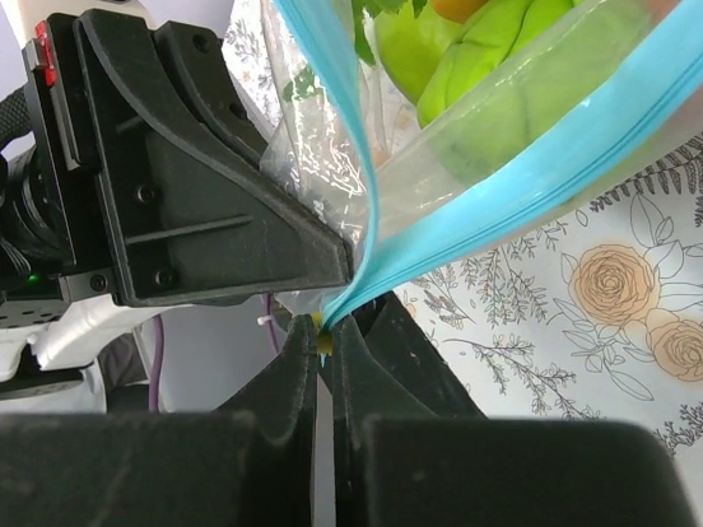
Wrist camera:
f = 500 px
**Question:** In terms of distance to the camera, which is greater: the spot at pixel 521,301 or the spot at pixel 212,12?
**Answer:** the spot at pixel 212,12

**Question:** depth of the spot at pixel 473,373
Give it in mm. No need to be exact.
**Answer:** about 314 mm

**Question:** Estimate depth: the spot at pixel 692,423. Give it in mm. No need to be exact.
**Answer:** about 223 mm

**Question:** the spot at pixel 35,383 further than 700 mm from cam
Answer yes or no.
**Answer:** no

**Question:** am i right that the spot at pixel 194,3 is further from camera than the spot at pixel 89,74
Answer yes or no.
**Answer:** yes

